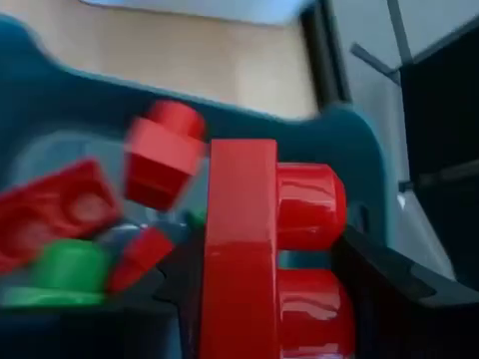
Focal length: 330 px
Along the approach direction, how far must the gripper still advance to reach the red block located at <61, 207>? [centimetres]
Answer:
4.0 cm more.
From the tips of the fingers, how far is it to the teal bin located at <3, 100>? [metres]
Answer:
It measures 0.138 m.
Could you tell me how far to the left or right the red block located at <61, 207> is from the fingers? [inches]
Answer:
My estimate is 3.6 in left.
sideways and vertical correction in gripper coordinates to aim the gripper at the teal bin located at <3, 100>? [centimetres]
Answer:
It's 11.9 cm left and 3.8 cm up in the gripper's frame.
